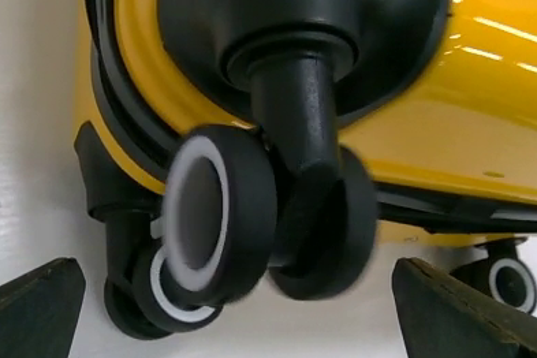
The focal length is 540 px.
<question>After mirroring the image left-to-right, would the luggage at <436, 58> sit to the left or right of the black wheel at <329, 264>?</question>
<answer>left</answer>
<question>Cutting away the image from the top down, is the black wheel at <329, 264> gone before the luggage at <436, 58>?</question>
<answer>no</answer>
<question>Which side of the black wheel at <329, 264>, right or left from the camera's view, can a gripper come in from sideways with no risk of bumping the luggage at <436, 58>?</question>
<answer>left</answer>
